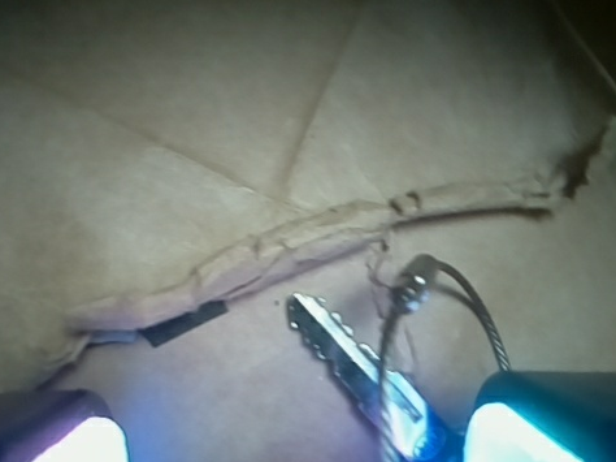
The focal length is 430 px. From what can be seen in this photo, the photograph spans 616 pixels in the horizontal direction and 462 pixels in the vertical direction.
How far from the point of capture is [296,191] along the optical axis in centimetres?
7.5

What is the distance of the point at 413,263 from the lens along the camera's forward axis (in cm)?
7.7

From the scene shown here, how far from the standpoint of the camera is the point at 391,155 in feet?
0.27

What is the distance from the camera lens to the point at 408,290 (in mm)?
76

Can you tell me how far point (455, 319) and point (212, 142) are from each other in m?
0.05

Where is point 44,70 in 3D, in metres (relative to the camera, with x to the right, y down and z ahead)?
(-0.043, -0.027, 0.068)

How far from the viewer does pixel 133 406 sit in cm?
5.9

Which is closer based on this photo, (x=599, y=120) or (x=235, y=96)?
(x=235, y=96)

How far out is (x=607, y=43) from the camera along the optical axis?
0.338 ft

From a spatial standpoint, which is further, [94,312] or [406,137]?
[406,137]

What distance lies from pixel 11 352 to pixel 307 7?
81mm

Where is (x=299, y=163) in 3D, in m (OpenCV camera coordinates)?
(-0.001, -0.012, 0.076)

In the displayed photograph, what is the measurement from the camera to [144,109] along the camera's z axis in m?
0.07

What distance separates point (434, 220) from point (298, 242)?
2.8 centimetres

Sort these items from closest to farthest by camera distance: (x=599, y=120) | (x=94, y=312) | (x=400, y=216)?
(x=94, y=312) < (x=400, y=216) < (x=599, y=120)

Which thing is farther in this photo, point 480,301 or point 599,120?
point 599,120

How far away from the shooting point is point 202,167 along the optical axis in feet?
0.23

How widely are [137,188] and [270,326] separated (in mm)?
31

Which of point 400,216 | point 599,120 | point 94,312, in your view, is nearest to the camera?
point 94,312

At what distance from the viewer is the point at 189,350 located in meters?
0.06

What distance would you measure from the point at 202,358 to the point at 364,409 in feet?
0.09

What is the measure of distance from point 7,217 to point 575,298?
0.346 ft

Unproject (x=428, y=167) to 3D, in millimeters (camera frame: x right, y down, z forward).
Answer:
(23, -12, 85)
